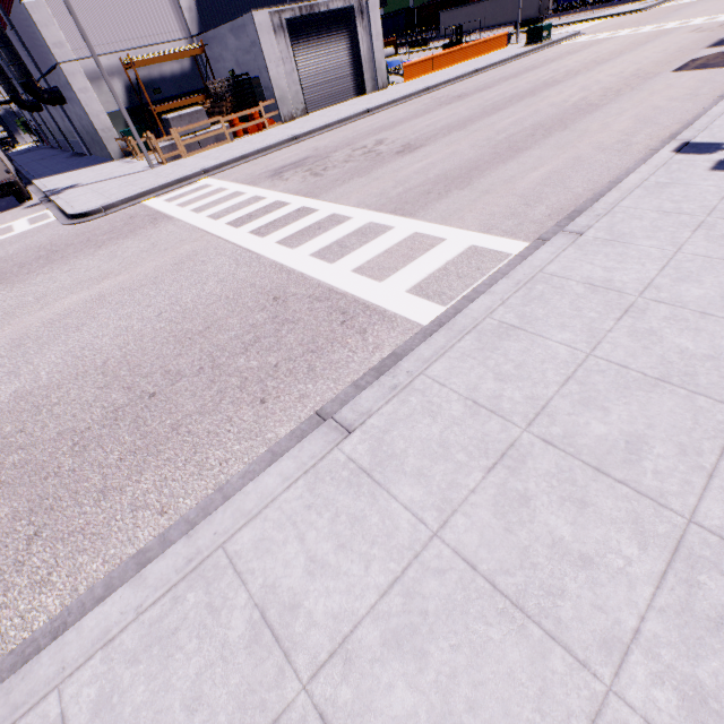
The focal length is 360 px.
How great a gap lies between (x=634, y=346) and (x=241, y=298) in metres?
6.11

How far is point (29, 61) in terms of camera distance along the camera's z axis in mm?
25906

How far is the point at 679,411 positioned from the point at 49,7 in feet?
103

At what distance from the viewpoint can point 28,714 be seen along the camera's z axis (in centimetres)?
247

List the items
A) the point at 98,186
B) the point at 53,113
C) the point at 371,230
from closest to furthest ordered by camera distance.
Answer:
the point at 371,230, the point at 98,186, the point at 53,113

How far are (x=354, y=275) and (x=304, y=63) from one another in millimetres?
21837

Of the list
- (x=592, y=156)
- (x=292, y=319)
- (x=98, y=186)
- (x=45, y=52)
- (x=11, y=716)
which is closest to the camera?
(x=11, y=716)

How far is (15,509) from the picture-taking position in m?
4.13

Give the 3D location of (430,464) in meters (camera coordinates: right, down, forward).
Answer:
(0.62, 0.93, 3.30)

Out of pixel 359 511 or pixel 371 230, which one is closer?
pixel 359 511

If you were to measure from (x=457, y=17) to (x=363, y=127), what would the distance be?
50950mm

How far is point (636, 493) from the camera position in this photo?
2793 mm

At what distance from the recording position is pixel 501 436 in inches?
133

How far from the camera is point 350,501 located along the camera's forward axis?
3176 mm

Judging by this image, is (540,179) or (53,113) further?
(53,113)

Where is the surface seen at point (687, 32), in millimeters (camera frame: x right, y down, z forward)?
(18685, -18945, 20797)

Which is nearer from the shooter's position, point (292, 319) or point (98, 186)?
point (292, 319)

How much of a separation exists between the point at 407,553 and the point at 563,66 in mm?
26945

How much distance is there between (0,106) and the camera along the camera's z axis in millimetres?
61125

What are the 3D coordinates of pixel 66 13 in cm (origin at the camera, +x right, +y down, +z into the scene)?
(-1592, -1878, 1948)

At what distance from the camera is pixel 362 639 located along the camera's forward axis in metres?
2.43

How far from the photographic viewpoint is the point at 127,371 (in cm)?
578

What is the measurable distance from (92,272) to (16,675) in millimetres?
9447
